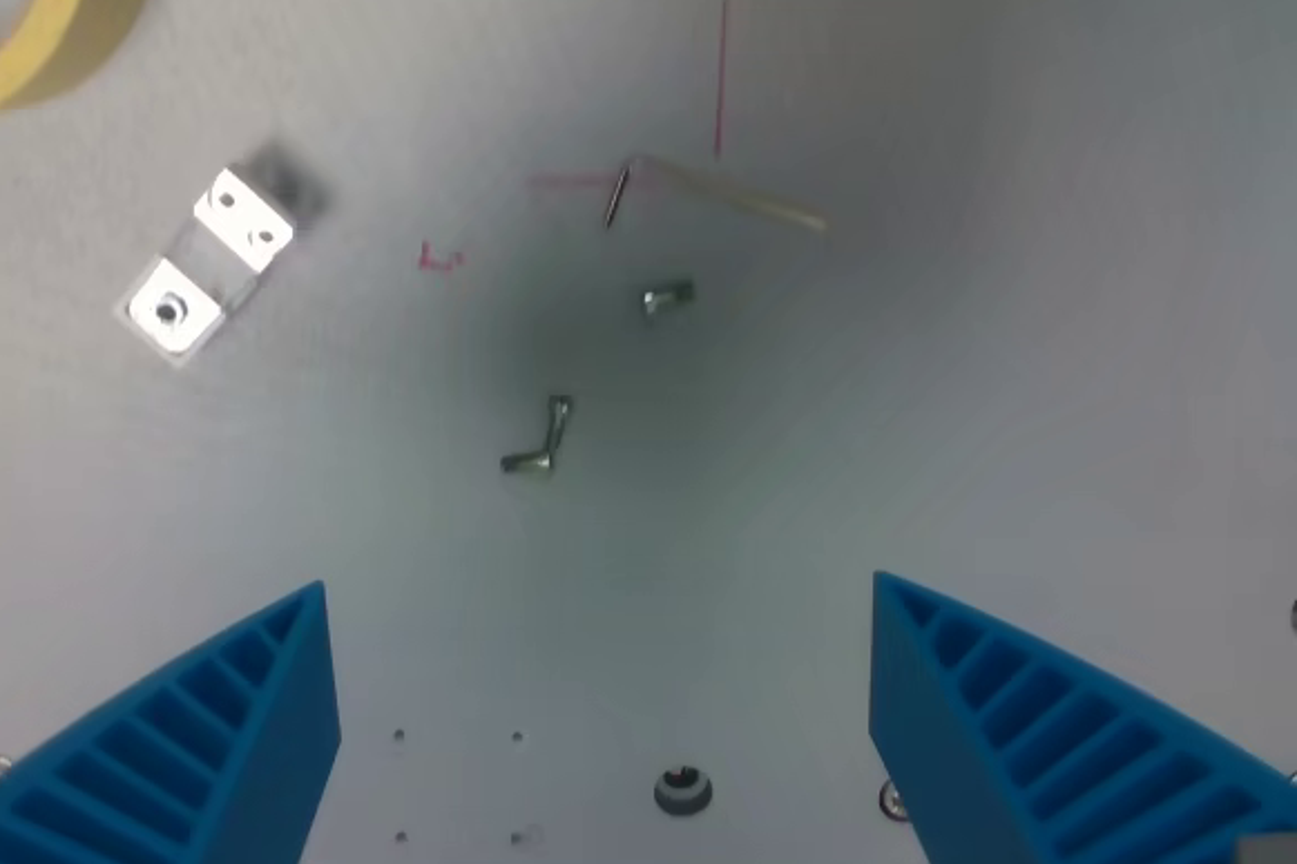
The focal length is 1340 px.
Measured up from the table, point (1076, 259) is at 0.0 cm.
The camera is 36.0 cm above the table.
